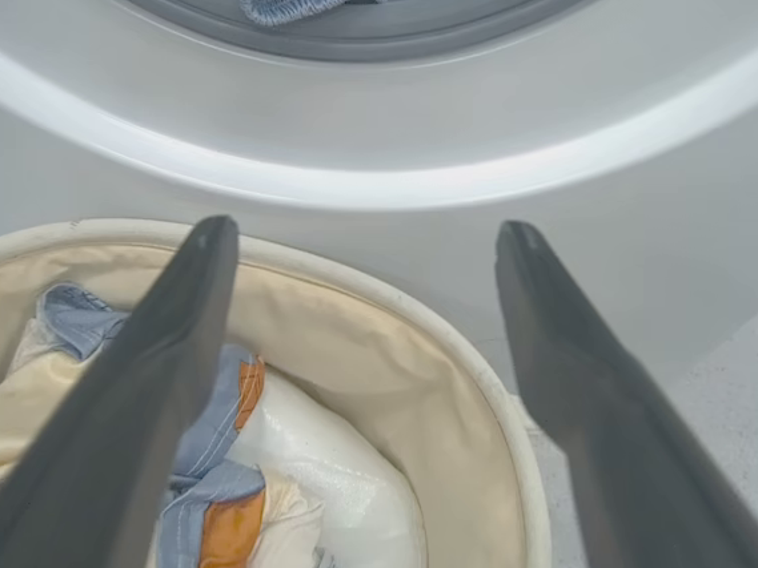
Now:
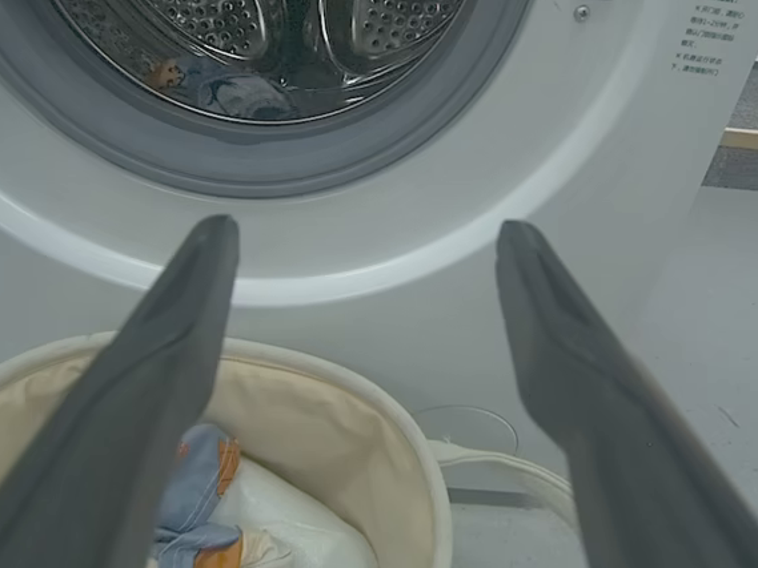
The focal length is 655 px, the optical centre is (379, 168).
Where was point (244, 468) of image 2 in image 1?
[269, 390]
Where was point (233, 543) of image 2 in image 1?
[254, 496]
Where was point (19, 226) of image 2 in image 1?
out of view
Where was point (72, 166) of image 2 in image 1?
out of view
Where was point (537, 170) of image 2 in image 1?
[739, 63]
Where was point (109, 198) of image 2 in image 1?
[100, 38]
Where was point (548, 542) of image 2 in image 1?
hidden
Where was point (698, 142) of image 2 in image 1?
out of view
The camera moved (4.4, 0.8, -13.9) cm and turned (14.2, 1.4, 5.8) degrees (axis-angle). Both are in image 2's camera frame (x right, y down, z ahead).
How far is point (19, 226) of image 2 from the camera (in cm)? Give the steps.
Match in image 1: out of view, so can't triangulate
Depth by eye: about 44.2 cm
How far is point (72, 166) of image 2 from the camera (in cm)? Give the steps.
Match in image 1: out of view, so can't triangulate
Depth by eye: about 43.5 cm
